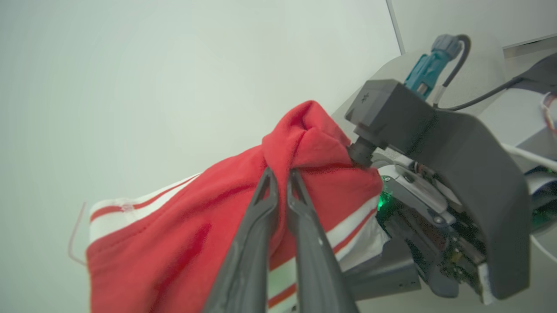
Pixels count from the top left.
**Question:** How far back from the lens is the pale wall at (130,86)? A rough figure will do. Reply in plain English.
**Answer:** I'd say 19 inches.

**Question:** How far from the pale wall at (130,86) is the point at (172,108)? A rough figure will do. Reply in plain English.
**Answer:** 4 inches or so.

**Question:** Which is at a greater distance from the camera, the point at (172,108) or the point at (92,133)? Reply in plain English.
**Answer:** The point at (172,108) lies farther out.

**Question:** how far is it the point at (92,133) to the point at (343,70)
A rough figure will do. Reply in plain English.
**Answer:** Around 38 inches.

**Question:** Along the viewing direction, how far away is the point at (229,116)? A rough figure will do. Reply in plain English.
**Answer:** Approximately 26 inches.

